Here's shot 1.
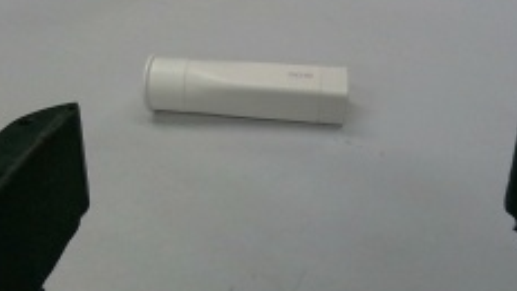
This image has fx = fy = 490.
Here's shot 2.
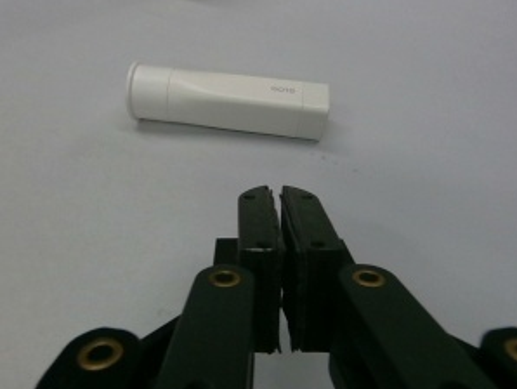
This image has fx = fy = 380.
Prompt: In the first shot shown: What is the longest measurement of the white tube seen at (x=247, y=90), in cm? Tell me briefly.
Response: 8.7 centimetres.

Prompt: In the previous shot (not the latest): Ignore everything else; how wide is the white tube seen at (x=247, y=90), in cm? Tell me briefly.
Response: 2.5 centimetres, roughly.

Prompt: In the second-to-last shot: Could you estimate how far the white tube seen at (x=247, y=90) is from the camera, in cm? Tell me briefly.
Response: About 20.9 centimetres from the camera.

